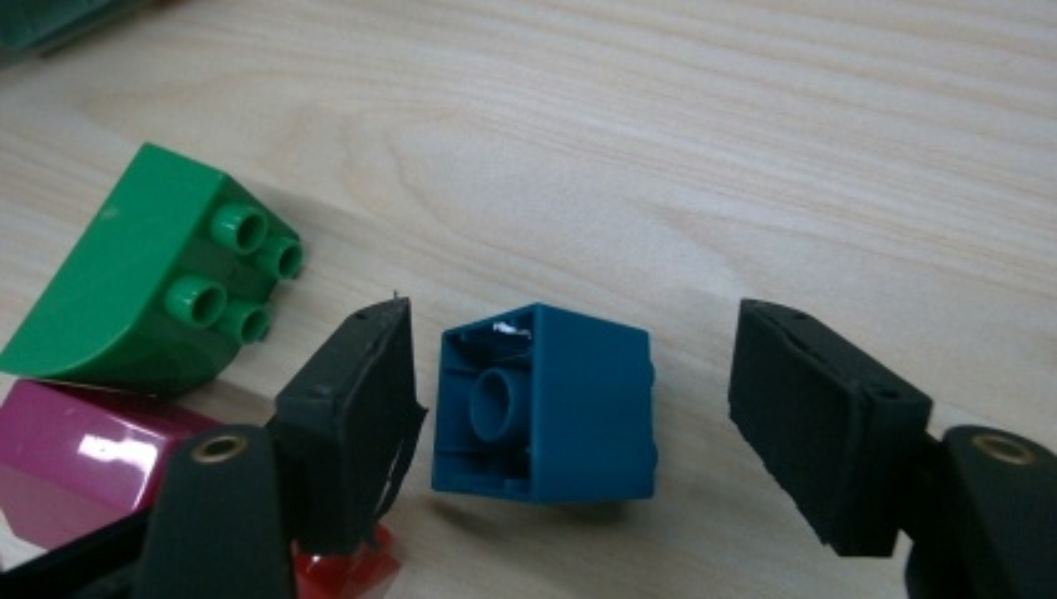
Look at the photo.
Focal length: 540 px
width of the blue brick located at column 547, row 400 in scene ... 0.04 metres
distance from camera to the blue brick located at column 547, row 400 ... 0.09 metres
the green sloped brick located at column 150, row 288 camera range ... 0.10 metres
